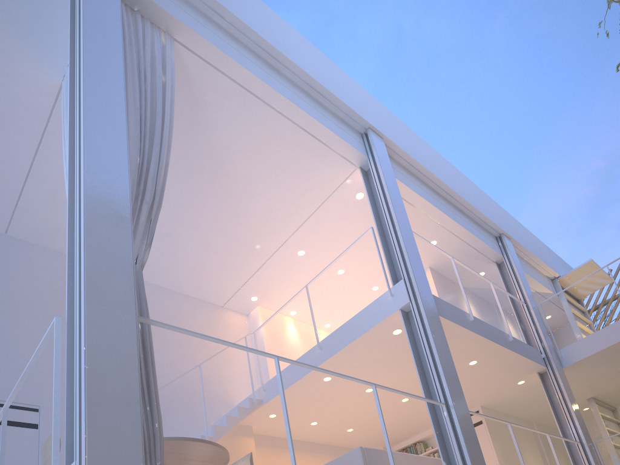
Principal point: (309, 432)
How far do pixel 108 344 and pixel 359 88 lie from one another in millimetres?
3162

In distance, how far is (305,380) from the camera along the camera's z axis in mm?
3609

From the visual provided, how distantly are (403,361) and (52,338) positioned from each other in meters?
2.42

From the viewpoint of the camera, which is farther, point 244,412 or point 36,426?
point 244,412

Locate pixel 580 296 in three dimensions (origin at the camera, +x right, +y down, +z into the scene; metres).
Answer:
(3.15, -1.58, 5.80)

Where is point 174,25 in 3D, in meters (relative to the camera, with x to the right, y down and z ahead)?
(-0.66, -2.00, 2.45)

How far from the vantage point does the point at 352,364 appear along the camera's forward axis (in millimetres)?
3501

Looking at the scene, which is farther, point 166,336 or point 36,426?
point 166,336

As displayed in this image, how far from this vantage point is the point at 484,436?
4.60 meters

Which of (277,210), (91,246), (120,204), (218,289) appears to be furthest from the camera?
(218,289)

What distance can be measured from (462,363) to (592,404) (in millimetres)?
2060

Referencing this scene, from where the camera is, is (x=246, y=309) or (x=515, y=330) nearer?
(x=246, y=309)

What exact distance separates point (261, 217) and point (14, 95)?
5.23 feet

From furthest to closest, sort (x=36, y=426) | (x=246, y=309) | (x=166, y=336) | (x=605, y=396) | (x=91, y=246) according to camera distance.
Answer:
1. (x=605, y=396)
2. (x=246, y=309)
3. (x=166, y=336)
4. (x=36, y=426)
5. (x=91, y=246)

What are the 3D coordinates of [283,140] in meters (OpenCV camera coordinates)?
(-0.17, -1.83, 3.12)

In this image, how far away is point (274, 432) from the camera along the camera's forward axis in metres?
4.43

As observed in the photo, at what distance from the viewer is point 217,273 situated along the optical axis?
162 inches

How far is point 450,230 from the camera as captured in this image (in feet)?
13.6

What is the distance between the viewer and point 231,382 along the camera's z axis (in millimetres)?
4255

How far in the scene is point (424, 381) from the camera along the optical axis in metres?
2.81

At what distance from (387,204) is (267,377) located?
176 centimetres

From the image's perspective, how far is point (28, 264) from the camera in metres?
3.43

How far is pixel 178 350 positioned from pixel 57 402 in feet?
8.86
